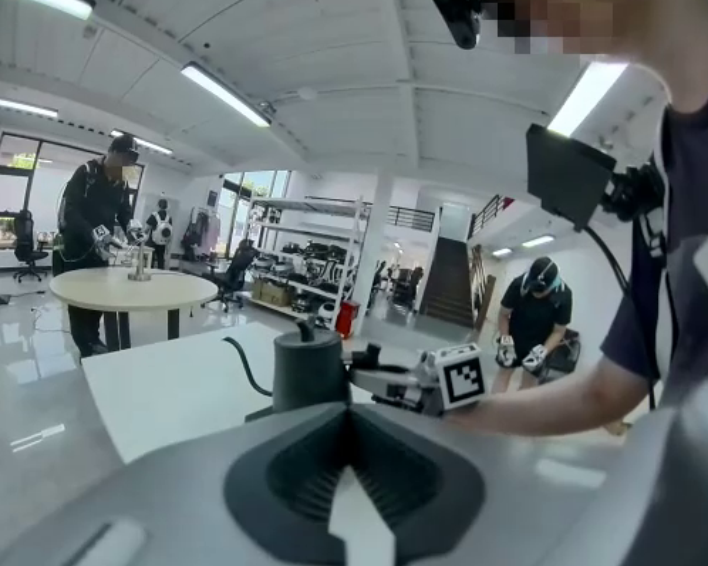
Query: Find a kettle and give the pixel. Not visible? Then just say can't see it.
Result: <309, 370>
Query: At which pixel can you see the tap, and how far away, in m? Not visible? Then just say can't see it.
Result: can't see it
